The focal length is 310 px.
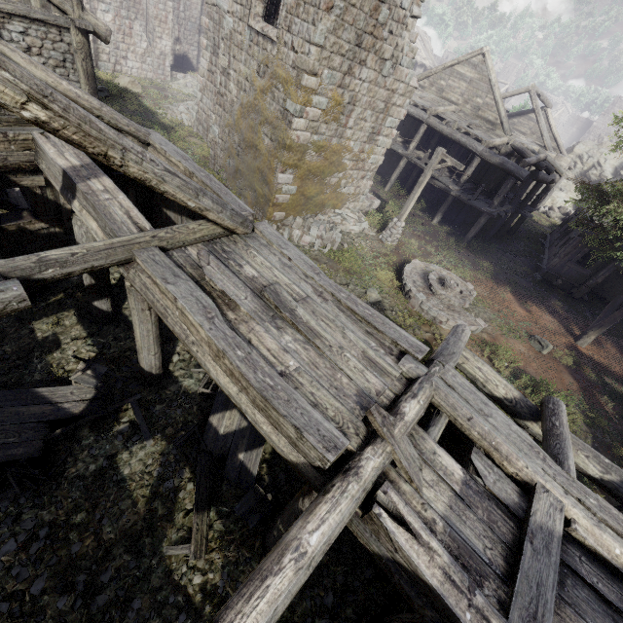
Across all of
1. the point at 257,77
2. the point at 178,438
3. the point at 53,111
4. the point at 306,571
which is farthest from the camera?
the point at 257,77

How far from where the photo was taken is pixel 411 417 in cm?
430

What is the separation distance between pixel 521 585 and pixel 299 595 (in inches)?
174

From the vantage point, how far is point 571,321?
635 inches

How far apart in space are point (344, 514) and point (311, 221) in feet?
43.1

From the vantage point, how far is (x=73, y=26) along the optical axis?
402 inches

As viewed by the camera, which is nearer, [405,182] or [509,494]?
[509,494]

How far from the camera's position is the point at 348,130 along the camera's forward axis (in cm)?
1299

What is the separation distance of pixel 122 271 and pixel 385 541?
18.3 ft

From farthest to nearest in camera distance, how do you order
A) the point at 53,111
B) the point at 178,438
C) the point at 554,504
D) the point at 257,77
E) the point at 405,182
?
the point at 405,182 → the point at 257,77 → the point at 178,438 → the point at 554,504 → the point at 53,111

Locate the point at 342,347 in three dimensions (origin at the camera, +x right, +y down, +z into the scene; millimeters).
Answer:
(489, 567, 4969)

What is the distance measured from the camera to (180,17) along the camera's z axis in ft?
90.8

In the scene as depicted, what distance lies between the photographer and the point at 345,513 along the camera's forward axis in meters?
3.19

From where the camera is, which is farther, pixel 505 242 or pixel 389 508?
pixel 505 242

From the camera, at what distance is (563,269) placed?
61.0 ft

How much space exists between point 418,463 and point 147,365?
6.28 meters

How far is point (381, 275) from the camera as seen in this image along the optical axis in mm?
13383

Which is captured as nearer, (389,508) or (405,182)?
(389,508)

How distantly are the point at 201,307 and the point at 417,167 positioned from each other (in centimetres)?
2246

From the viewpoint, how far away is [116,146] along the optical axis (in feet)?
12.4

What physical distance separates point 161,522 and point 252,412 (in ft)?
14.1

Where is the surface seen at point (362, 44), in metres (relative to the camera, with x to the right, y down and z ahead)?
(1.76, -9.18, 10.70)

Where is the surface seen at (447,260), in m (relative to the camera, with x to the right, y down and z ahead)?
(7.41, -2.79, 17.00)
